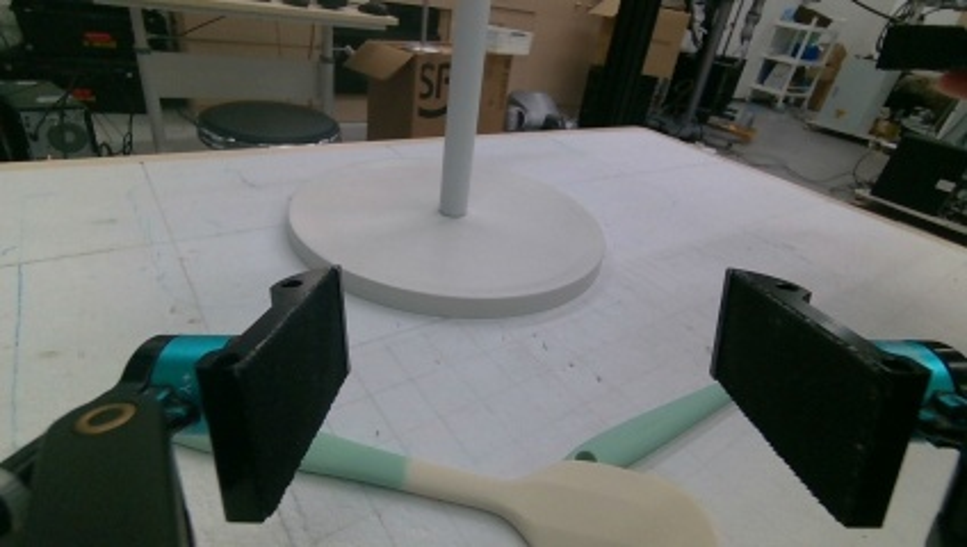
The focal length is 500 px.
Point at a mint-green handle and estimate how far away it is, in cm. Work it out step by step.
Pixel: (632, 438)
Edge pixels: (642, 415), (658, 448)
Apparent size = √((658 - 642)² + (448 - 415)²) = 37 px
Actual size ≈ 1.4 cm
Distance = focal length · actual size / apparent size = 500 · 1.4 / 37 = 18.9 cm
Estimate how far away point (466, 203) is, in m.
0.330
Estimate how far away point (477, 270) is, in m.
0.276
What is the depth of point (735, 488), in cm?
18.7
